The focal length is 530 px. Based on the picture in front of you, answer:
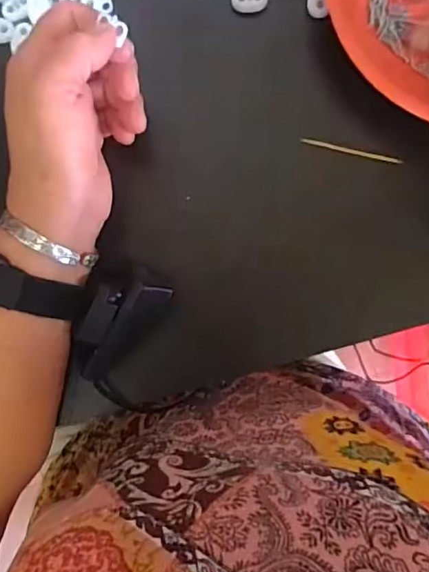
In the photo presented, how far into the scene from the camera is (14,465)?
1.001ft

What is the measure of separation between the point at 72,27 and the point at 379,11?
0.194m

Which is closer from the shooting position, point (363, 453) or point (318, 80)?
point (363, 453)

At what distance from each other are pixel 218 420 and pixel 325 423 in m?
0.078

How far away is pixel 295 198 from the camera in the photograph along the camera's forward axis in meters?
0.396

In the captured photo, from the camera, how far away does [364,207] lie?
0.390m

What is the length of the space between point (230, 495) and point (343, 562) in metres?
0.060

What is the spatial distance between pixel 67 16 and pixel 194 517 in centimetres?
25.7

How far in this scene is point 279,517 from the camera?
0.791 feet

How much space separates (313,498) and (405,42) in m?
0.277

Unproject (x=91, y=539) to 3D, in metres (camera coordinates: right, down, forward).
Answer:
(-0.057, 0.115, 0.237)

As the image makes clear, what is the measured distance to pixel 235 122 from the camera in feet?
1.224

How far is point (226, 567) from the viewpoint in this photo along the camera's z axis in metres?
0.224

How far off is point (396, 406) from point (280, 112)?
246 millimetres

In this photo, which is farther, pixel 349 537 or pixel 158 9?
pixel 158 9

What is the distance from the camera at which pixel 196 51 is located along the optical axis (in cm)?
34.8

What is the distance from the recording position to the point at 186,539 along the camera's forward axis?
0.236m

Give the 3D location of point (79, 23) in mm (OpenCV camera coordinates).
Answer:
(-71, -137, 272)

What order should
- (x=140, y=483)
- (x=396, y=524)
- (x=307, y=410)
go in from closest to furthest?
(x=396, y=524) → (x=140, y=483) → (x=307, y=410)

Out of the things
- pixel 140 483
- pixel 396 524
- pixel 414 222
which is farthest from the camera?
pixel 414 222

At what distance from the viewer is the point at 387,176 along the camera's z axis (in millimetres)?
381

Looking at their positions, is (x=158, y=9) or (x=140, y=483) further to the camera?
(x=158, y=9)

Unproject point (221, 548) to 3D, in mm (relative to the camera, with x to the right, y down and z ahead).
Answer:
(2, 114, 231)
